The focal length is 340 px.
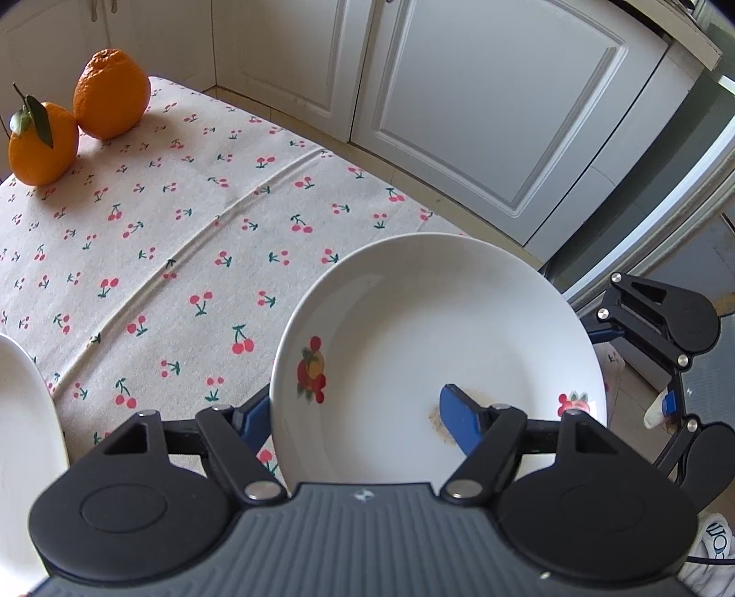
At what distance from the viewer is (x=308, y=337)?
0.147 metres

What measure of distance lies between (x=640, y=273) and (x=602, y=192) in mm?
272

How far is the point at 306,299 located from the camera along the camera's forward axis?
0.144 m

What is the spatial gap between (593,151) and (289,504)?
0.778 metres

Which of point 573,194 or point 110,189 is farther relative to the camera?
point 573,194

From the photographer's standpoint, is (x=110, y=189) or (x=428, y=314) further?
(x=110, y=189)

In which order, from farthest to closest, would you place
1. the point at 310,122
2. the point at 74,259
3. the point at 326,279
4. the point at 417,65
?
the point at 310,122 > the point at 417,65 > the point at 74,259 > the point at 326,279

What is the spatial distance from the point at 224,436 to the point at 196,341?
0.349ft

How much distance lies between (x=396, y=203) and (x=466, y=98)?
0.585 m

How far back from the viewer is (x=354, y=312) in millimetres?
162

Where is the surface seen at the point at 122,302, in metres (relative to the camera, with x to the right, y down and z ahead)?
(-0.147, -0.004, 0.171)

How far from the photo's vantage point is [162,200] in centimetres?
20.9

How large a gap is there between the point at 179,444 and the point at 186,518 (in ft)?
0.148

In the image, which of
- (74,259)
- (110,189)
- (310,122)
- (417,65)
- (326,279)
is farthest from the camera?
(310,122)

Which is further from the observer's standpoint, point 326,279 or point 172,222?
point 172,222

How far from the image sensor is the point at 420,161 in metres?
0.835

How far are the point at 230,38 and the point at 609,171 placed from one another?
3.764 feet

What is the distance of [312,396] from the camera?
0.471 feet

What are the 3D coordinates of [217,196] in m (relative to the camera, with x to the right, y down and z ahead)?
(-0.103, -0.079, 0.215)

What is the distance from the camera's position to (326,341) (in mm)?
153

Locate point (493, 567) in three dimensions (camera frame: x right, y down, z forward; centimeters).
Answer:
(2.0, 4.0, 3.8)

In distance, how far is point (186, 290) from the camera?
7.19 inches

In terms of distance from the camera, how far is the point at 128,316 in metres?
0.168
